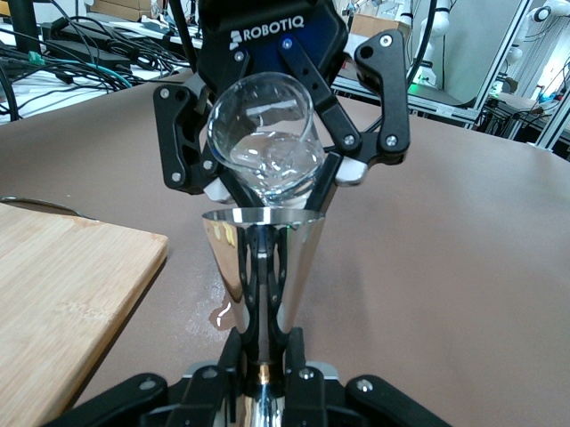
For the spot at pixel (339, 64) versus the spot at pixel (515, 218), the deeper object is the spot at pixel (515, 218).
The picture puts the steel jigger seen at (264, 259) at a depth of 4.5 in.
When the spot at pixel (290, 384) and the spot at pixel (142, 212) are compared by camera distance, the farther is the spot at pixel (142, 212).
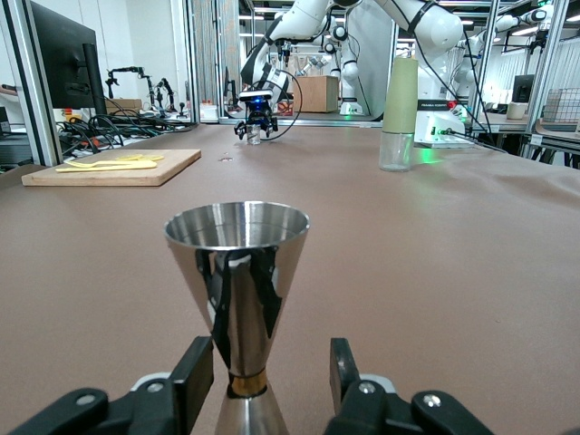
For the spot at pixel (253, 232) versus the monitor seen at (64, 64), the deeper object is the monitor seen at (64, 64).
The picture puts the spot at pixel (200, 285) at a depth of 4.3 in.
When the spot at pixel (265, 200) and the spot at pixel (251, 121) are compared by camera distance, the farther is the spot at pixel (251, 121).
